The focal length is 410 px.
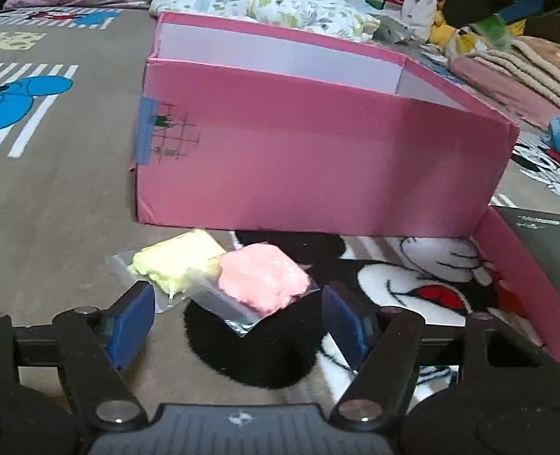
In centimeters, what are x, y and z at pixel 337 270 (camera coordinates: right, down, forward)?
(3.8, 2.8, 26.7)

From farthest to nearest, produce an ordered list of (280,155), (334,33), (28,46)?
(334,33) → (28,46) → (280,155)

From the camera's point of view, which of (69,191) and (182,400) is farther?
(69,191)

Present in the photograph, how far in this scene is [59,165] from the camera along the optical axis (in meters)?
0.287

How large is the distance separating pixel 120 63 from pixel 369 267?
1.571 ft

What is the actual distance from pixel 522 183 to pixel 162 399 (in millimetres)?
544

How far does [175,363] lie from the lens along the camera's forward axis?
180 millimetres

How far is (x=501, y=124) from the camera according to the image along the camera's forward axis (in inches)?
10.91

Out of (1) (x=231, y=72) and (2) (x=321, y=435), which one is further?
(1) (x=231, y=72)

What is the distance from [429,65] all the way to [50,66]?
1196 mm

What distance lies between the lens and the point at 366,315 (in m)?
0.109

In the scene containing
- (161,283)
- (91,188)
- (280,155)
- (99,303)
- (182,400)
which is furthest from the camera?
(91,188)

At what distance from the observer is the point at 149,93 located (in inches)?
8.25

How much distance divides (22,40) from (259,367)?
2.341 ft

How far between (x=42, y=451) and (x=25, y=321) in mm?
151

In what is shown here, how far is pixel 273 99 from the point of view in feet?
0.746

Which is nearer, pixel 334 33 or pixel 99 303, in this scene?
pixel 99 303

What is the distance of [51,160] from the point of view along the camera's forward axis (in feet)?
0.948

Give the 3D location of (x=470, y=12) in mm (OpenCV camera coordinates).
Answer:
(94, -99, 163)

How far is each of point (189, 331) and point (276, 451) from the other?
15.0 cm

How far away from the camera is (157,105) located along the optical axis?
0.215 m

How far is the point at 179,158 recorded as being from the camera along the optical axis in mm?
238

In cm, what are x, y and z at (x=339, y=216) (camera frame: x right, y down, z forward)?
(4.2, -0.7, 29.2)
